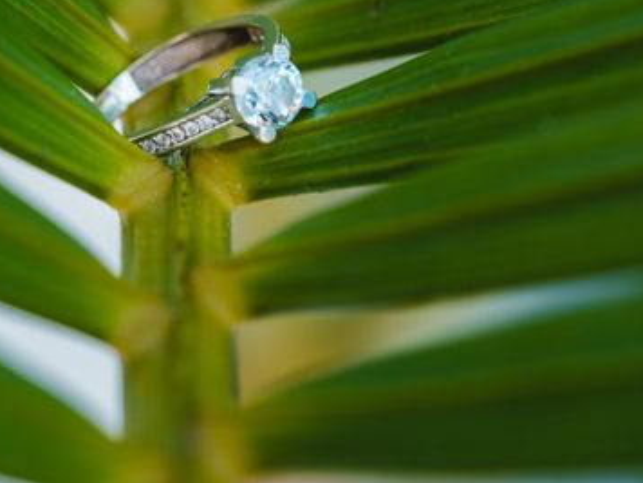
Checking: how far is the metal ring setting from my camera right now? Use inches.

5.6

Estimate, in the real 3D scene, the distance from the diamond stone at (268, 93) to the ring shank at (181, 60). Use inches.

0.8

